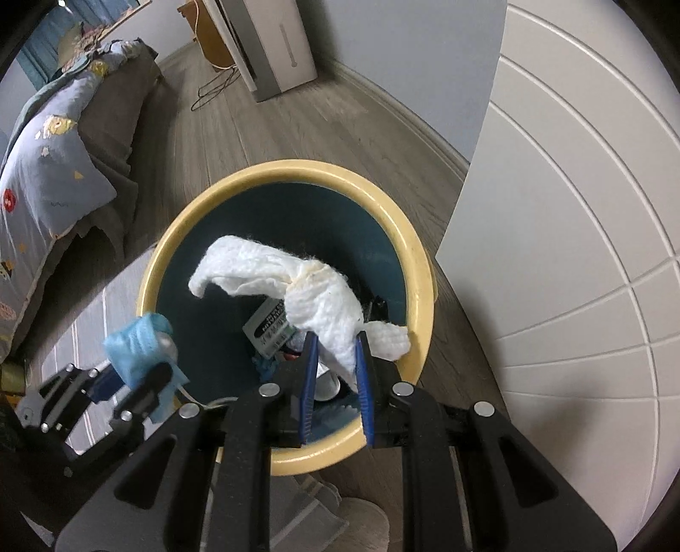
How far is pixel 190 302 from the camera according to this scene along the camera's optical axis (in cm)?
25.4

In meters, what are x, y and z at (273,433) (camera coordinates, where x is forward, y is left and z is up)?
(0.064, 0.018, -0.045)

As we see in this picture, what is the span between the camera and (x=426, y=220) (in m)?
0.47

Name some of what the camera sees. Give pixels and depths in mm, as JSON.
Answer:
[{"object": "trash bin", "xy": [407, 254], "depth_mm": 173}, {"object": "white tissue", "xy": [297, 276], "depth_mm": 130}]

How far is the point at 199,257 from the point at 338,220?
151mm

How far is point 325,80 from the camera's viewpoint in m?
0.70

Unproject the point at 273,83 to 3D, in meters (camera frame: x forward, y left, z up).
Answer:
(0.670, 0.205, 0.644)

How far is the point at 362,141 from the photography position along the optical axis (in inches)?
22.24

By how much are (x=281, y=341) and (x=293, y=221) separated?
152mm

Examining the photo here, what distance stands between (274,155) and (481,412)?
672mm

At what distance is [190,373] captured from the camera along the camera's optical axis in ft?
0.73

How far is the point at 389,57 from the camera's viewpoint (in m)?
0.40

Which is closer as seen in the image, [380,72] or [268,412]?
[268,412]

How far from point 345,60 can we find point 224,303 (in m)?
0.74

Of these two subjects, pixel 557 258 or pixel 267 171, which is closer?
pixel 557 258

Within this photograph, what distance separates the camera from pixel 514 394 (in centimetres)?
28.7

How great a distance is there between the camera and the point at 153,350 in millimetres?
135

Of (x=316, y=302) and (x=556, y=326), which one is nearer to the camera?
(x=316, y=302)
